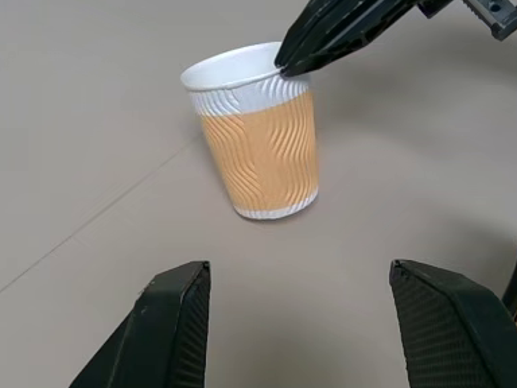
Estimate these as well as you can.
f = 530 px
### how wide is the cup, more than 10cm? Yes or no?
No.

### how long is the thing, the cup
10.1cm.

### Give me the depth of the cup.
28.9cm.

